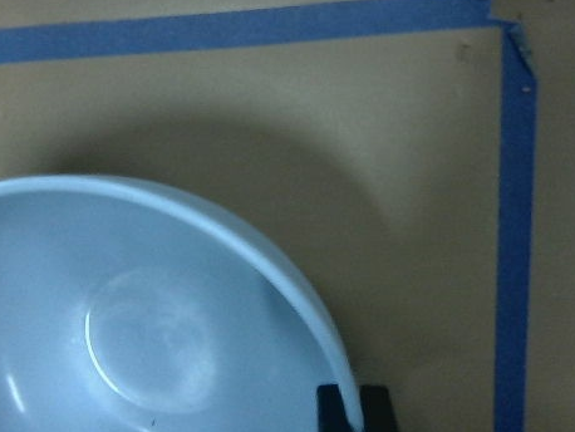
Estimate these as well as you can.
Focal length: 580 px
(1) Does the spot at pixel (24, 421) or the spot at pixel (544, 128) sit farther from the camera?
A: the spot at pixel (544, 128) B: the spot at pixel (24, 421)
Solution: B
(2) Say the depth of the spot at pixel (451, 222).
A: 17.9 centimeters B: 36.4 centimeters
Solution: A
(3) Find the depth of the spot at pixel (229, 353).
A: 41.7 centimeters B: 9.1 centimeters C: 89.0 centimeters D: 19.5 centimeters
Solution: D
